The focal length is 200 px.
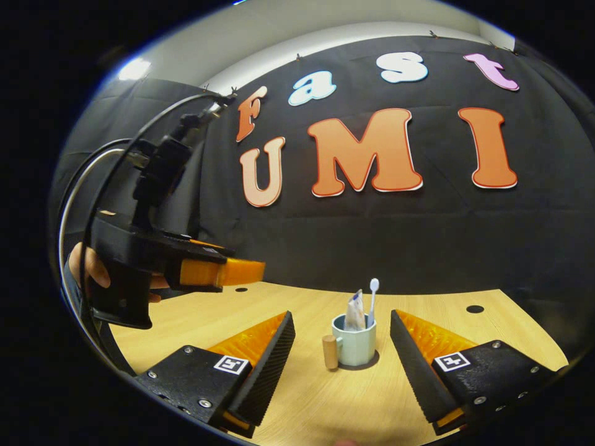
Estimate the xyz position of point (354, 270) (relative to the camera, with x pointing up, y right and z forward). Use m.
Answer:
(-0.174, 0.181, 0.603)

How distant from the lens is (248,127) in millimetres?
875

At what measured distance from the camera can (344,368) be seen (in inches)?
9.61

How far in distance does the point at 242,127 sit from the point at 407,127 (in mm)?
814

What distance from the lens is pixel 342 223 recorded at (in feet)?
2.005

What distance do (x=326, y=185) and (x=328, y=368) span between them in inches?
22.29

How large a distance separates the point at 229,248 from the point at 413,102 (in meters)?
1.043

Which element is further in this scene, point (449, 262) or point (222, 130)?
point (222, 130)

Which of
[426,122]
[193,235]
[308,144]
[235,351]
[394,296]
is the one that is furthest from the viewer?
[193,235]

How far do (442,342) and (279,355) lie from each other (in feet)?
0.325

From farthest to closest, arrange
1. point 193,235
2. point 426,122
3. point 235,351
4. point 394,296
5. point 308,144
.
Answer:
1. point 193,235
2. point 308,144
3. point 394,296
4. point 426,122
5. point 235,351

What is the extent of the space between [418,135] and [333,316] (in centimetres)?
61.1

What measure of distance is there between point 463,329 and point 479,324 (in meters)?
0.045

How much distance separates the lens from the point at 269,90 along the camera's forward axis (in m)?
0.777

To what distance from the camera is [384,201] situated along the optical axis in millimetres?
520

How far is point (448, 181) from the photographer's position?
1.302 ft

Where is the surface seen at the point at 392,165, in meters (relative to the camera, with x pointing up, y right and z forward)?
(0.188, 0.255, 0.486)

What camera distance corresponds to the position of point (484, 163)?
0.317 m

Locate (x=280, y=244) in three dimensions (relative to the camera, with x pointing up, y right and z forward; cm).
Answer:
(-9.8, -6.9, 78.2)

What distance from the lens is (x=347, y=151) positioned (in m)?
0.562

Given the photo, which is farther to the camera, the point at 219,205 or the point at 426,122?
the point at 219,205

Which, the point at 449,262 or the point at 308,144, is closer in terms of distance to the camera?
the point at 449,262

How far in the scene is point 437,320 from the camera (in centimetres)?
31.9
